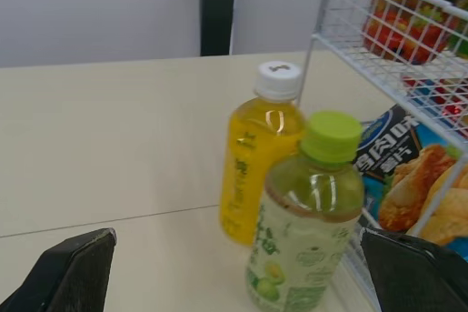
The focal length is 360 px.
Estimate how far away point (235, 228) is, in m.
0.32
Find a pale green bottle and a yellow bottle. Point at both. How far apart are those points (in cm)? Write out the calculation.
Pale green bottle: at (307, 222), depth ~ 20.9 cm
Yellow bottle: at (258, 159), depth ~ 26.4 cm
Difference across the image ~ 4.8 cm
Depth difference = 26.4 - 20.9 = 5.5 cm
Total distance = sqrt(difference across the image**2 + depth difference**2) = sqrt(4.8**2 + 5.5**2) = 7.3 cm
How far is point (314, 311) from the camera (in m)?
0.28
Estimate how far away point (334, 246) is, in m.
0.22
